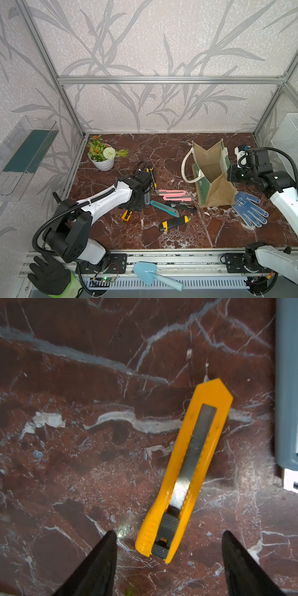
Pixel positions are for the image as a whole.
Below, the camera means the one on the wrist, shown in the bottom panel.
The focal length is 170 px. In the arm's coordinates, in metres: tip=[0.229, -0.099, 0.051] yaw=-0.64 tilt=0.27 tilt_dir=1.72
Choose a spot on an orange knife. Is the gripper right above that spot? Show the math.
Orange knife: pixel (187, 463)
Going straight down, the gripper lands at: (179, 504)
Gap right in the picture ≈ 0.005 m
Gap up in the picture ≈ 0.031 m
Picture right, in the arm's axes = (cos(yaw), sin(yaw)) = (cos(-0.64), sin(-0.64)) = (0.802, -0.597)
Picture up, in the arm's axes = (-sin(yaw), cos(yaw)) = (0.597, 0.802)
Move = gap right * picture right + gap up * picture up = 0.005 * (0.802, -0.597) + 0.031 * (0.597, 0.802) = (0.023, 0.022) m
Goal = tip + move = (0.229, -0.099) + (0.023, 0.022) = (0.252, -0.077) m
Distance to move = sqrt(0.023^2 + 0.022^2) = 0.032 m
Lined up (within 0.02 m)? 0.032 >= 0.02, so no
